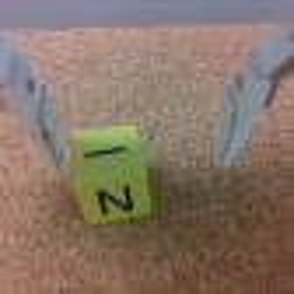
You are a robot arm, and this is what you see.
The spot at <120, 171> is 0.04 meters above the table.
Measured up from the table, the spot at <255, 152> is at 0.00 meters.
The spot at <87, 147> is 0.04 meters above the table.
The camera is 0.17 meters above the table.
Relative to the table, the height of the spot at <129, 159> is 0.04 meters.
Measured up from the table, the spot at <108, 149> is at 0.04 meters.
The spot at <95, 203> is 0.02 meters above the table.
